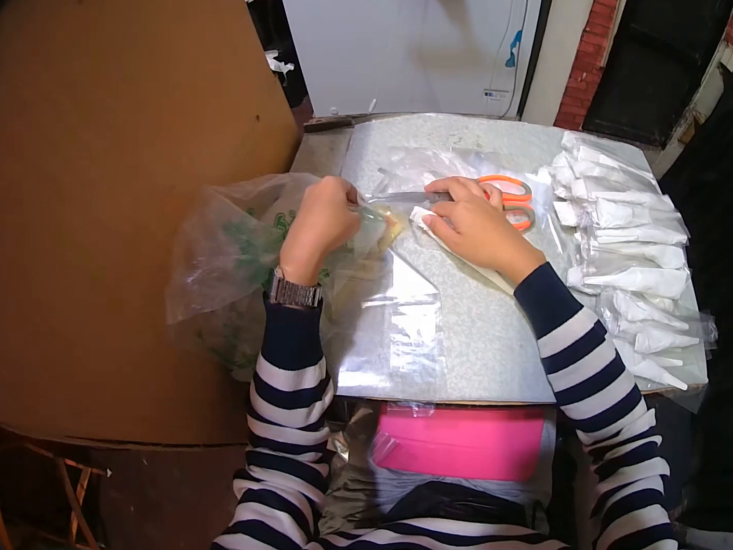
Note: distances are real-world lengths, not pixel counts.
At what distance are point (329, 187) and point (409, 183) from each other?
140 mm

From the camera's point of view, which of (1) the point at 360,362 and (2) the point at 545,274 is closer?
(2) the point at 545,274

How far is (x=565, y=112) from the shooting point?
2.674 ft

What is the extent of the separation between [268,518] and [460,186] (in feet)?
1.245

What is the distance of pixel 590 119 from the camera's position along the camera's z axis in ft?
2.736

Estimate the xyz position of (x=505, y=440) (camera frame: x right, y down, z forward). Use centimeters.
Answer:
(19.1, 23.6, 37.5)

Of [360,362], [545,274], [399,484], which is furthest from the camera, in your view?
[399,484]

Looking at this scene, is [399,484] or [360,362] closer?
[360,362]

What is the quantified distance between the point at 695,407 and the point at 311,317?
1.603 feet

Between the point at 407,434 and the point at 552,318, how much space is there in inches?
10.25

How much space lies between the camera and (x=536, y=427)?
37.6 cm

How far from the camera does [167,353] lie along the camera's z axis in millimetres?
244

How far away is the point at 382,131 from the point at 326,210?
10.63 inches

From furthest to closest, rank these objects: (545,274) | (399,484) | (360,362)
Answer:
(399,484)
(360,362)
(545,274)

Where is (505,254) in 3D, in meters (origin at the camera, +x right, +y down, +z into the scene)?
(0.131, -0.020, 0.283)

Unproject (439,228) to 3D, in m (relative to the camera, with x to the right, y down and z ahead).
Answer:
(0.079, -0.051, 0.339)

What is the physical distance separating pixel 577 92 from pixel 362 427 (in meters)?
1.107

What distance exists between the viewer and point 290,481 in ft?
0.779

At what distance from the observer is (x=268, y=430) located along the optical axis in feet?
0.895

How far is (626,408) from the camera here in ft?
0.657

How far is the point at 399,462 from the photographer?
0.394m

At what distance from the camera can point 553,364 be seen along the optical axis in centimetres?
26.0
